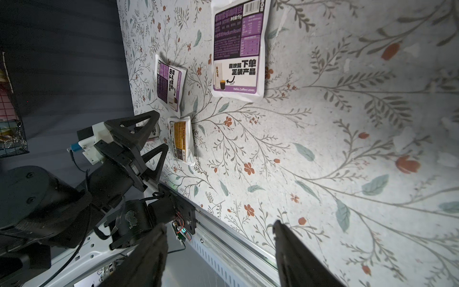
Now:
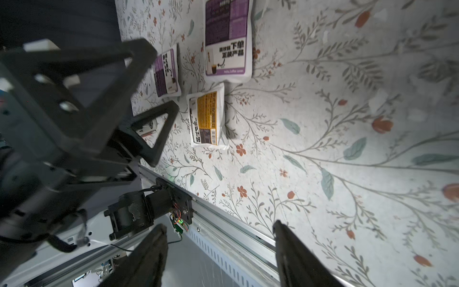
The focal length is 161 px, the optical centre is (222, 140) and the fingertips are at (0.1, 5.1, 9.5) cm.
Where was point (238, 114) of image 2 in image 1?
[247, 132]
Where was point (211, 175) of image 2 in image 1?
[216, 189]
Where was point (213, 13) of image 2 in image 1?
[223, 28]
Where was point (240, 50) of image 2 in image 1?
[252, 69]
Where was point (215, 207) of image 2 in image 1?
[220, 221]
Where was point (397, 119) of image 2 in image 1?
[425, 161]
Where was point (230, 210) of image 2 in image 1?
[236, 226]
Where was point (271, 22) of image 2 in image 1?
[287, 43]
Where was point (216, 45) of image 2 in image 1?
[225, 61]
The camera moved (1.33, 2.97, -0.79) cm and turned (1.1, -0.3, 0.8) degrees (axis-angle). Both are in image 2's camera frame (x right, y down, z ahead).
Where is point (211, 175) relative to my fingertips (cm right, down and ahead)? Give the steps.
Match in image 1: (216, 189)
Lens distortion: small
Without the rotation = (216, 189) rotated by (-1.1, 0.3, -0.8) degrees = (218, 192)
Shift in y = 192 - 175 = 17 px
Pixels from centre = 192 - 140 = 52 px
Depth = (focal length · move down - pixels from centre · move ahead) / shift = (161 · 2.97 - 52 · (-0.79)) / 17 = (478.17 - (-41.08)) / 17 = 519.25 / 17 = 30.5 cm
Right of the camera ≈ -2.1 cm
Down from the camera ≈ 6.2 cm
From the fingertips = (right, down, depth) - fingertips = (-2.1, 6.2, 30.5) - (0.1, 5.1, 9.5) = (-2.2, 1.1, 21.0) cm
Would the fingertips close on that exact spot? no
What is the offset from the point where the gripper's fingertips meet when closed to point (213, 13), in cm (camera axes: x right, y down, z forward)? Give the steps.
Match in image 1: (223, 28)
Lens distortion: small, but non-square pixels can throw off triangulation
Depth by eye ≈ 23.0 cm
Right of the camera ≈ -1.2 cm
Down from the camera ≈ -16.9 cm
From the fingertips = (right, down, depth) - fingertips = (-1.2, -16.9, 23.0) - (0.1, 5.1, 9.5) = (-1.3, -22.0, 13.5) cm
Would the fingertips close on that exact spot? no
